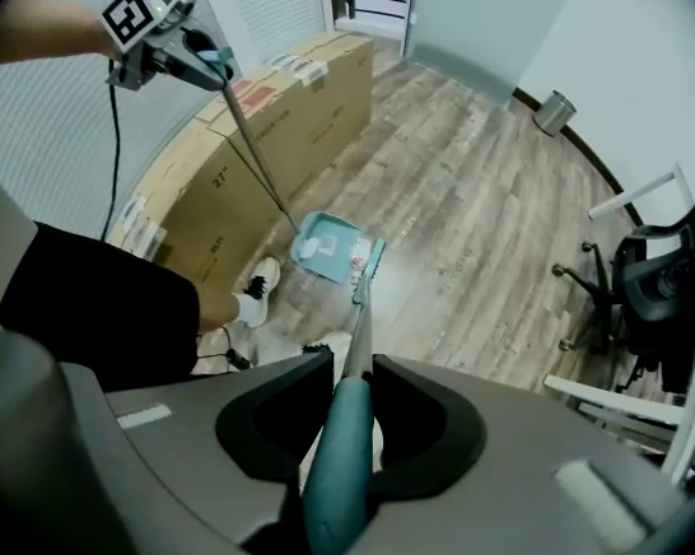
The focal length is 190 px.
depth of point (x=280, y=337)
Seen from the camera, point (x=280, y=337) lies at a depth of 30 in.
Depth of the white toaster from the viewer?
I can't see the white toaster here.
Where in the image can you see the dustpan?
(x=330, y=246)
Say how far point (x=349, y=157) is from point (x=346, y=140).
The actual distance between point (x=349, y=157) and point (x=346, y=140) is close to 3 in.
